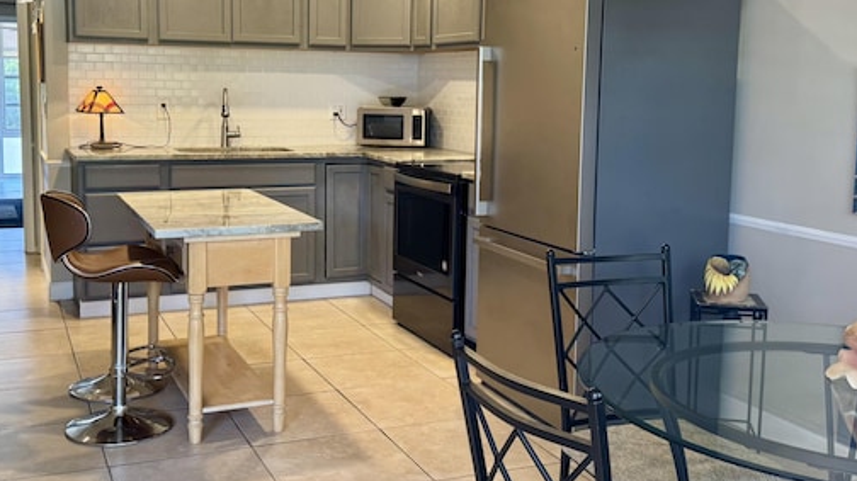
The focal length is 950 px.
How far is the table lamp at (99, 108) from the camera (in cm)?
562.9
